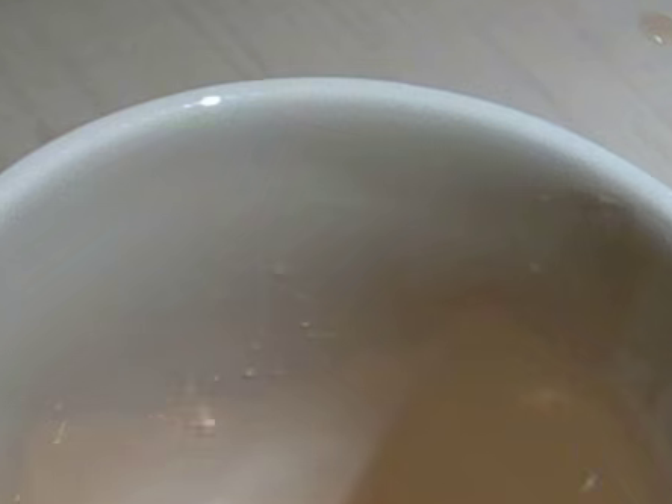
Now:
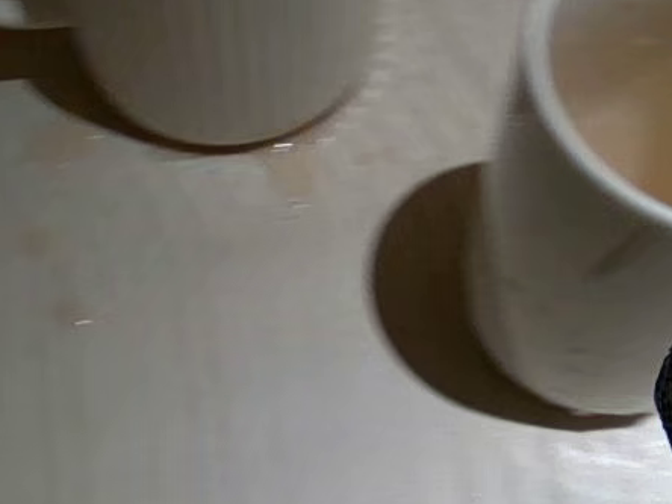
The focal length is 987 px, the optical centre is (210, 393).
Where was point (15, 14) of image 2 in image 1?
out of view
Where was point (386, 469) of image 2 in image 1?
out of view
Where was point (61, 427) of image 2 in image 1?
out of view
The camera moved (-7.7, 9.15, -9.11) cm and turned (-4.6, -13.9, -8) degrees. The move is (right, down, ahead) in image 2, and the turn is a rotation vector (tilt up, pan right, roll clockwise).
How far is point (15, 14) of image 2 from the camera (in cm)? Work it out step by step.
Match in image 1: out of view, so can't triangulate
Estimated depth ≈ 28.9 cm
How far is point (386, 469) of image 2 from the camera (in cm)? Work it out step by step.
Match in image 1: out of view, so can't triangulate
Estimated depth ≈ 26.5 cm
